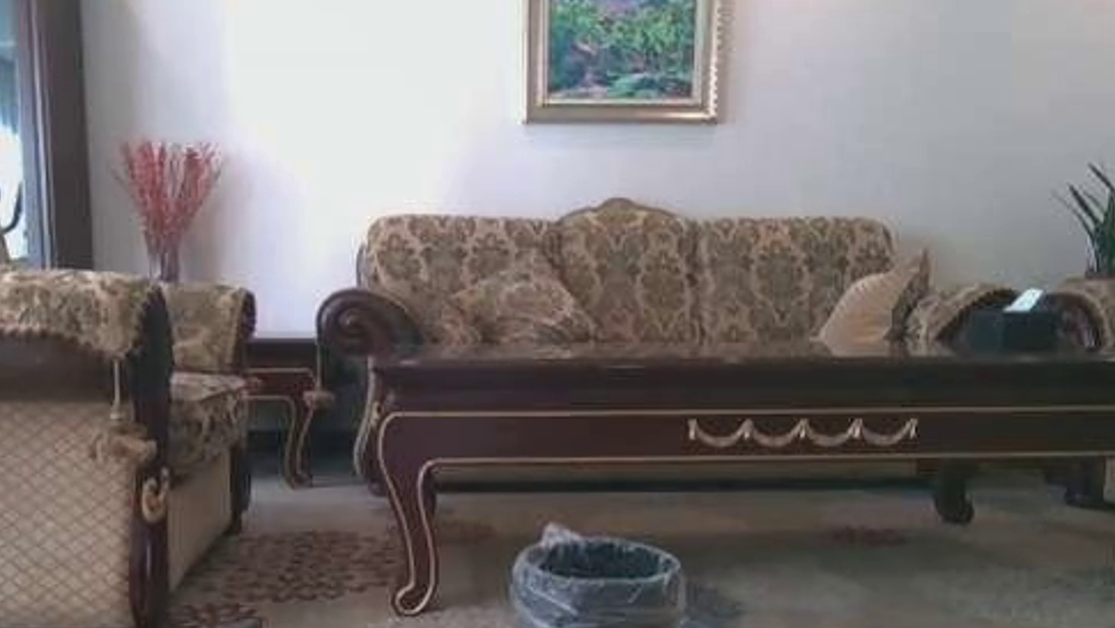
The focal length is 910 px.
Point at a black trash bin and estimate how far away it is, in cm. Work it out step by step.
Location: (598, 601)
Edges: (520, 621), (677, 621)
Size in pixels = 677 − 520 = 157 px
Real size ≈ 20.3 cm
Distance from the camera = focal length × real size / size in pixels = 910 × 20.3 / 157 = 117.7 cm
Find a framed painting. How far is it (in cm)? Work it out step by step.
Location: (624, 28)
Edges: (527, 37), (723, 37)
Size in pixels = 723 − 527 = 196 px
Real size ≈ 78.8 cm
Distance from the camera = focal length × real size / size in pixels = 910 × 78.8 / 196 = 365.9 cm
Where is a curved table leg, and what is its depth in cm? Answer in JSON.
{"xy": [946, 504], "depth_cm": 253.1}
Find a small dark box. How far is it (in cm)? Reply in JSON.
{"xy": [992, 332], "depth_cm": 195.8}
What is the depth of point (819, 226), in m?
3.466
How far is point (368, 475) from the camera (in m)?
2.835
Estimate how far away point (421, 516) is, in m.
1.777
